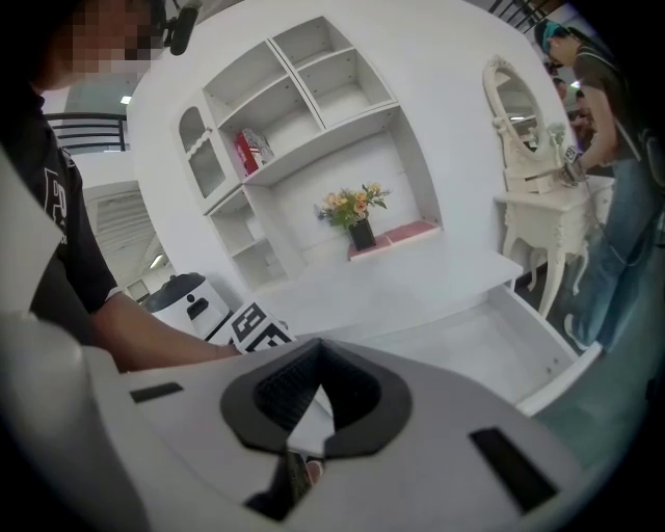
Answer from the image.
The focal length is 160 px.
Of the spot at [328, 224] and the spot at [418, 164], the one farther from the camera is the spot at [328, 224].
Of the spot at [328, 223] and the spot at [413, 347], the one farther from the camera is the spot at [328, 223].
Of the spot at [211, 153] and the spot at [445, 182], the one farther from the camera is the spot at [445, 182].
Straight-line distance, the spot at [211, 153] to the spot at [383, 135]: 83.5 cm.
